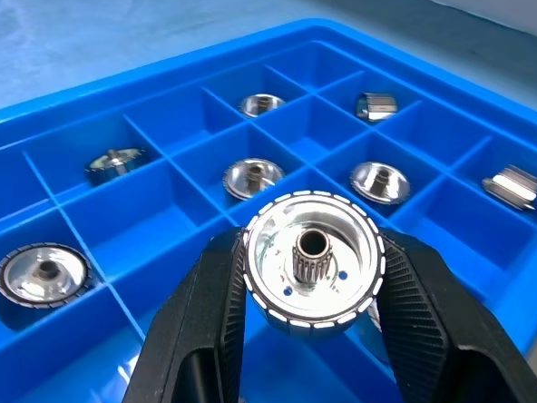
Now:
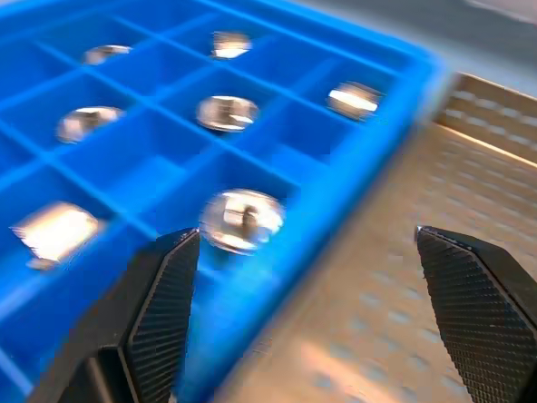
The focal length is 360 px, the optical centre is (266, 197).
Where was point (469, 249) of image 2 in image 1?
on the gripper
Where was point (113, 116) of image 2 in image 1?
[271, 170]
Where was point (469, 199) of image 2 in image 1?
out of view
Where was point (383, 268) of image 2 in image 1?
out of view
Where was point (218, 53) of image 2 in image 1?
[366, 115]
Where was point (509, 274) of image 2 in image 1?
on the gripper
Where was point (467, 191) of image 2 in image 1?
out of view
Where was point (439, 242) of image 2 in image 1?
on the gripper
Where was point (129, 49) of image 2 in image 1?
[281, 101]
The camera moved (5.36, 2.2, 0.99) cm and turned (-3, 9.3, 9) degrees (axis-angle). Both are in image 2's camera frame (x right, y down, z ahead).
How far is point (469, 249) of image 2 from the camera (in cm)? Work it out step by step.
Same point in image 1: it moves with the camera, so can't triangulate
Estimated depth ≈ 8.0 cm
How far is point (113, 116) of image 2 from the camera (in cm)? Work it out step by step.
Same point in image 1: (271, 170)
Lens distortion: small
Corrected for the turn = (271, 170) rotated by (3, -9.3, -9) degrees = (206, 155)
Shift in x = 206 - 113 = 93 px
Pixels from centre = 206 - 266 = -60 px
Depth = (focal length · move right - pixels from centre · move ahead) / shift = (360 · 5.36 - (-60) · 0.99) / 93 = (1929.6 - (-59.4)) / 93 = 1989 / 93 = 21.4 cm
